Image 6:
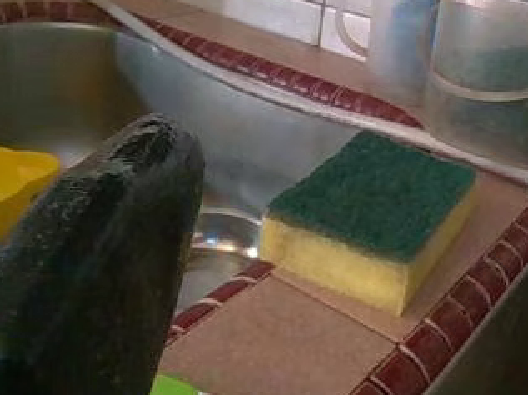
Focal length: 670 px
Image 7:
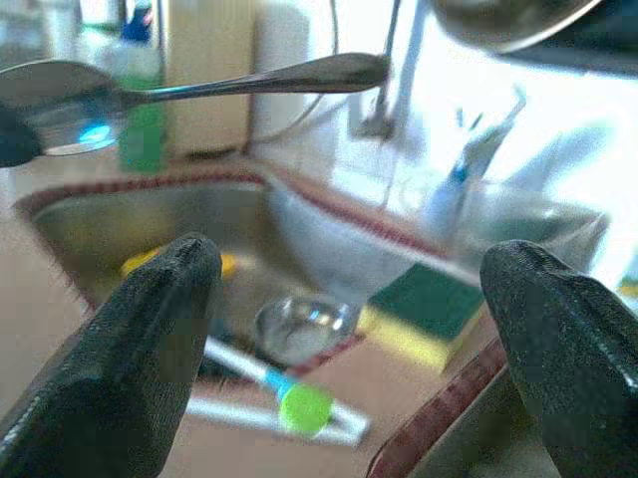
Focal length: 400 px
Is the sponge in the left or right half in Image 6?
right
